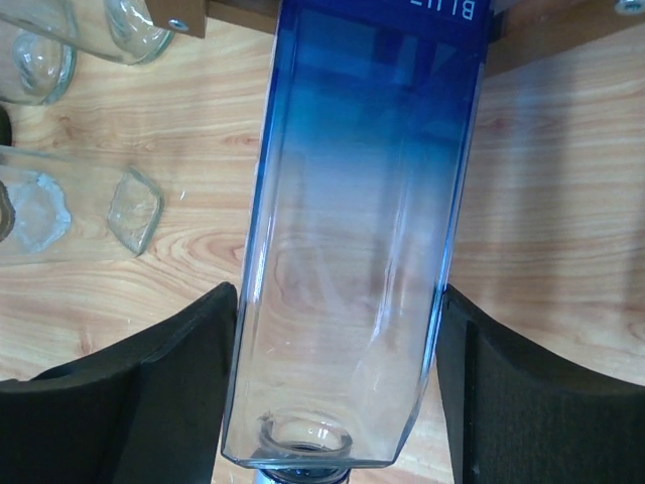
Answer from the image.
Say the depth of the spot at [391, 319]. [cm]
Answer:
12.8 centimeters
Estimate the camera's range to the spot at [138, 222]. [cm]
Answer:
31.4 centimeters
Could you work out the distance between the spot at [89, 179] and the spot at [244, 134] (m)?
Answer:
0.155 meters
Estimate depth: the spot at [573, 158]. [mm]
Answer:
172 millimeters
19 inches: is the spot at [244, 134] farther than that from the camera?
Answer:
No
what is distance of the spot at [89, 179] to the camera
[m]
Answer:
0.345 meters
